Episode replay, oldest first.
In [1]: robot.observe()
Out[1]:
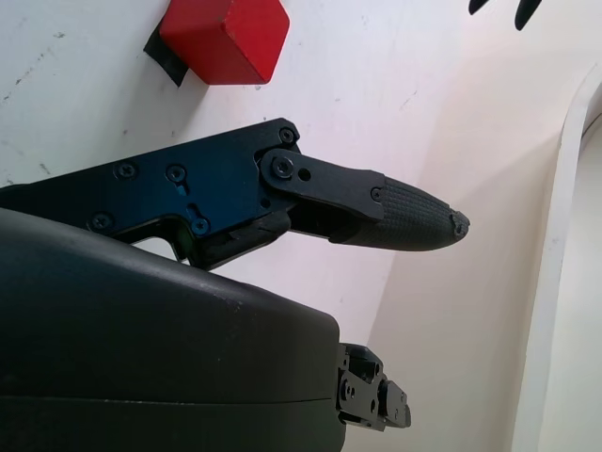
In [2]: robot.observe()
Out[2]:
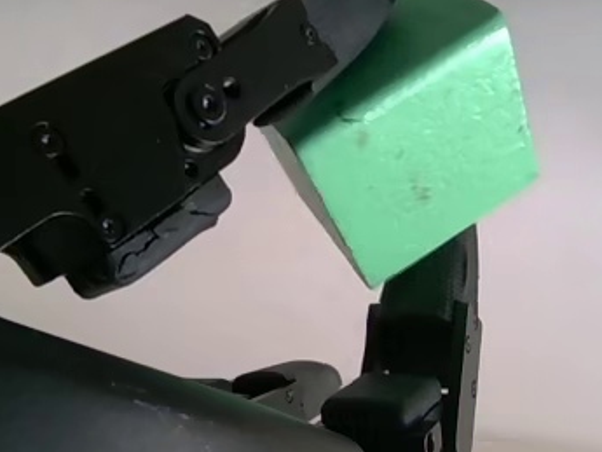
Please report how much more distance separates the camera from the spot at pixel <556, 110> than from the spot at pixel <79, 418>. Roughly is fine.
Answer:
Something like 8 inches.
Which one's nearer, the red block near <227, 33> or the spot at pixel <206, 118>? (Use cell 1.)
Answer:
The red block near <227, 33>, I think.
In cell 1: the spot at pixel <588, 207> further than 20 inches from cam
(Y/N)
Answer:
Y
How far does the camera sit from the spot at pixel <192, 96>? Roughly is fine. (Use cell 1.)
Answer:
That's 9 inches.
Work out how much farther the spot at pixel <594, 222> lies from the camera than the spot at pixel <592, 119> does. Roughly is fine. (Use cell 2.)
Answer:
About 2 inches.
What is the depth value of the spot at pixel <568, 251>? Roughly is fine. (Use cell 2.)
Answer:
14 inches.
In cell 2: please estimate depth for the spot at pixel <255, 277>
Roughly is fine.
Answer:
Roughly 16 inches from the viewpoint.
